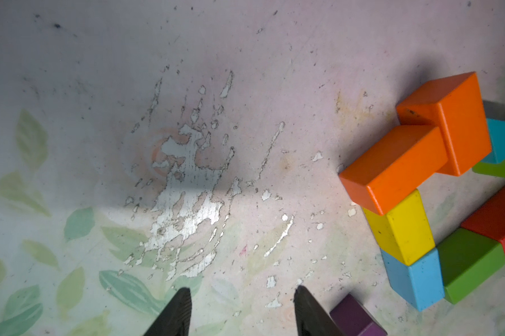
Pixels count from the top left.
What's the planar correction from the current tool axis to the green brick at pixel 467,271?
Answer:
Move 0.204 metres right and 0.062 metres down.
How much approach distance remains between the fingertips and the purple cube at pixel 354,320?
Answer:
0.035 metres from the fingertips.
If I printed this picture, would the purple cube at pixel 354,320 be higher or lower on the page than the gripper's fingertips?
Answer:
In the picture, the purple cube at pixel 354,320 appears lower than the gripper's fingertips.
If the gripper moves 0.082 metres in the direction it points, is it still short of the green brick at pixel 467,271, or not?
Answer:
No
